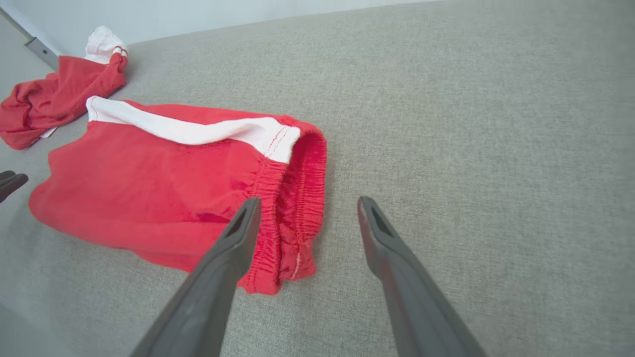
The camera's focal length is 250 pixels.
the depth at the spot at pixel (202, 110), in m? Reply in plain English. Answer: The estimated depth of the spot at pixel (202, 110) from the camera is 0.211 m.
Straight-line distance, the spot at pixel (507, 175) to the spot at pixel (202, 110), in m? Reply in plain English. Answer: In the real scene, the spot at pixel (507, 175) and the spot at pixel (202, 110) are separated by 0.236 m, point to point.
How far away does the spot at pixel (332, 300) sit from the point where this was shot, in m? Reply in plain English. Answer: Seen from the camera, the spot at pixel (332, 300) lies at a depth of 0.146 m.
